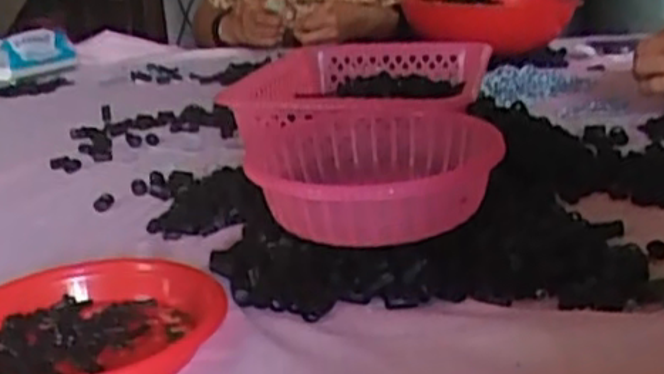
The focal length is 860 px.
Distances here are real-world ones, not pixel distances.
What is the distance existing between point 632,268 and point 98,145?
569 mm

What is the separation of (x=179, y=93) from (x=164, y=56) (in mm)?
176

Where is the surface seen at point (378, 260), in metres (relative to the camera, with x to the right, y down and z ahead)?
(0.028, 0.045, 0.527)

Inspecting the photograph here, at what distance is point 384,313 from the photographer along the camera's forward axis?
504 mm

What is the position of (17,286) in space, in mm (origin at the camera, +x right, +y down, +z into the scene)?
(-197, 62, 532)

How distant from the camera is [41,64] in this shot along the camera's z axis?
132.2 centimetres

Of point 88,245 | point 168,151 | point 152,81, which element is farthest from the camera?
point 152,81

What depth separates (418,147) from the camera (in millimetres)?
636

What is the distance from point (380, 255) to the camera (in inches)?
20.74

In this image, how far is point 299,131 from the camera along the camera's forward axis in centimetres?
68.3

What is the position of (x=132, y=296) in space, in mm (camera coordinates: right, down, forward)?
(-128, 71, 551)

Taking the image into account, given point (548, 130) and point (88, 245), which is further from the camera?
point (548, 130)

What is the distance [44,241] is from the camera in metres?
0.65

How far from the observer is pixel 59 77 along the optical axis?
4.374ft

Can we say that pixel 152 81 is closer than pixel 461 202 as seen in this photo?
No

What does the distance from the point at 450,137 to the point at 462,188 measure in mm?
107

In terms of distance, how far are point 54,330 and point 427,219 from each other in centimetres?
23.1

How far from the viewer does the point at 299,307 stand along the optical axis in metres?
0.52

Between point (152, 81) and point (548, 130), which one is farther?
point (152, 81)

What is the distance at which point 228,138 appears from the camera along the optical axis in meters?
0.89

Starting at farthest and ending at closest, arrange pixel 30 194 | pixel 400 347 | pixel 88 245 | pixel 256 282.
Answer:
pixel 30 194, pixel 88 245, pixel 256 282, pixel 400 347

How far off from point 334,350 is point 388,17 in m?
0.98

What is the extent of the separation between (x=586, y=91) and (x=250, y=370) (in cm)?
63.2
